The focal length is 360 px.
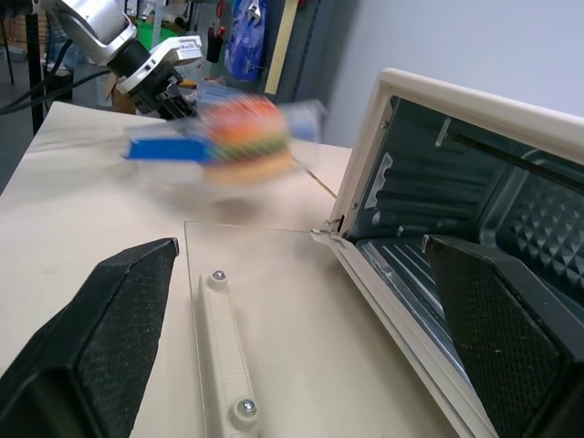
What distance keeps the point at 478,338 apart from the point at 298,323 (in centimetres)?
20.9

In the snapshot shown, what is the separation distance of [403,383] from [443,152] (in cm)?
21.3

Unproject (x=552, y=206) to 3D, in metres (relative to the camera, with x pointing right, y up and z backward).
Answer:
(0.256, 0.011, -0.344)

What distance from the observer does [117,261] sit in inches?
2.98

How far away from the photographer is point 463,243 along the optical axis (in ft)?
0.297

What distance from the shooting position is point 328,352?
0.256 metres

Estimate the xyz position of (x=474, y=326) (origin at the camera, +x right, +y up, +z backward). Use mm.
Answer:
(41, -24, -78)

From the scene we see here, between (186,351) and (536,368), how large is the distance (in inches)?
8.18

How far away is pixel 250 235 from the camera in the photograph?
0.379 m

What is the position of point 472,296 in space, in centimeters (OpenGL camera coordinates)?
(4.1, -1.7, -7.9)

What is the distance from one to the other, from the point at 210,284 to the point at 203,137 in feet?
0.477

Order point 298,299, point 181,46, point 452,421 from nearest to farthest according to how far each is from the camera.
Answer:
point 452,421 → point 298,299 → point 181,46

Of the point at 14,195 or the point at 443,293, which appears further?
the point at 14,195

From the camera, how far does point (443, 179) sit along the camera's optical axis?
1.185 feet

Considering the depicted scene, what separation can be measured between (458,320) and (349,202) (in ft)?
0.852

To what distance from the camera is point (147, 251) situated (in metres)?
0.083

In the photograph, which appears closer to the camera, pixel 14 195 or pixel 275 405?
pixel 275 405

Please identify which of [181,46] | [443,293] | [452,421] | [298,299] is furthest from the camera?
[181,46]

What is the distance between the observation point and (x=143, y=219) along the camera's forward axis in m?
0.359

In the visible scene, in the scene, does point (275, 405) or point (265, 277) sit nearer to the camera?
point (275, 405)

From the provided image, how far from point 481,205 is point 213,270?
29.8 cm

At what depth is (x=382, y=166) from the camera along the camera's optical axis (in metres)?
0.328

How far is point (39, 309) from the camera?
23.3cm
